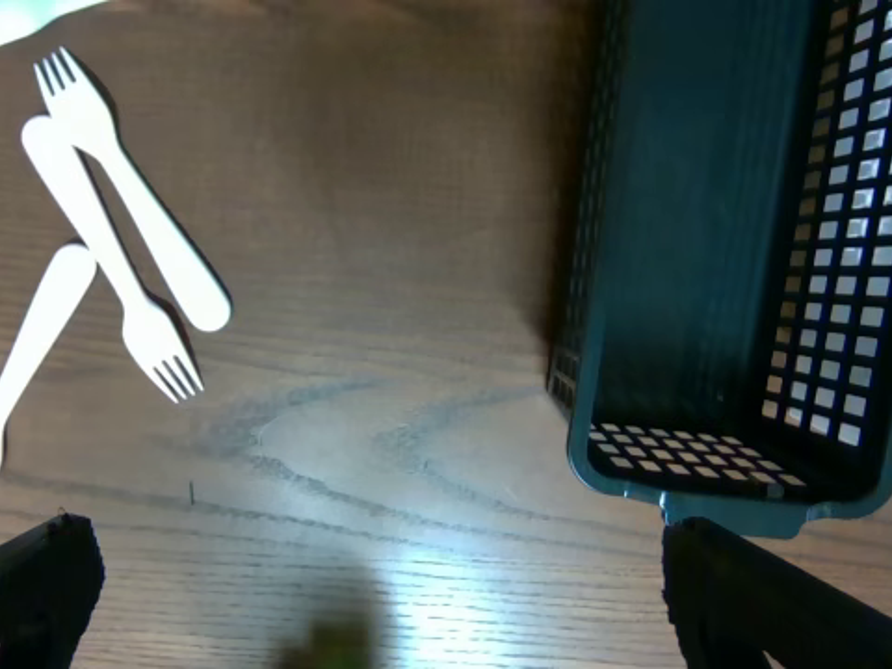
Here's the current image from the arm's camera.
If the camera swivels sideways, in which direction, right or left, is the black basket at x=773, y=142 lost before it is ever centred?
left

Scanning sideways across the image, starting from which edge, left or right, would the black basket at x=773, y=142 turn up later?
left

